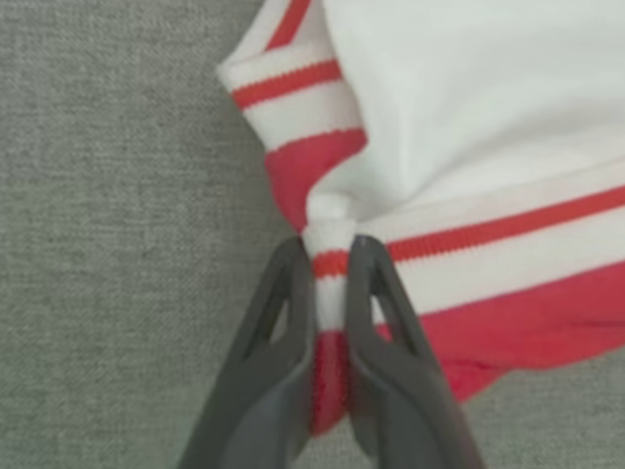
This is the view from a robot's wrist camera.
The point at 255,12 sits fourteen centimetres from the camera.
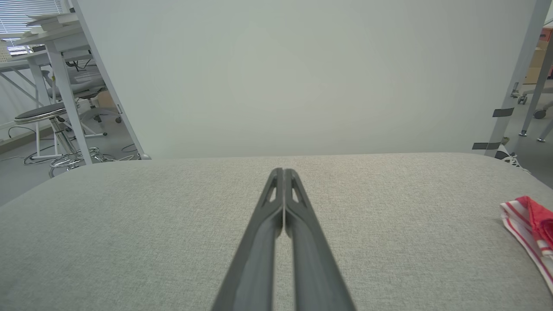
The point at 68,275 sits twenty-five centimetres from the camera.
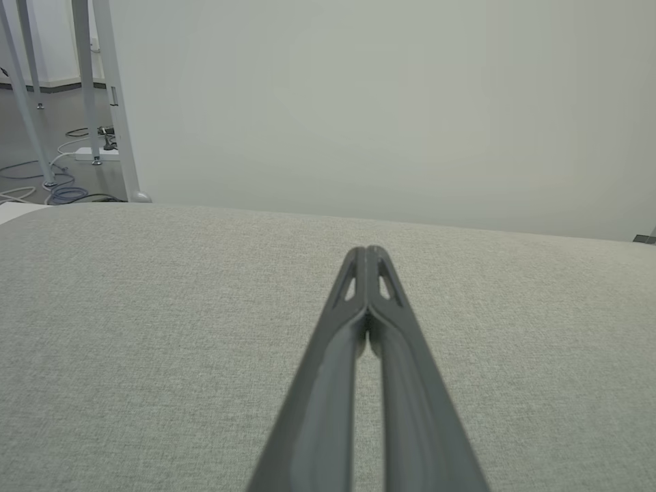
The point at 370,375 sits twenty-five centimetres from the camera.
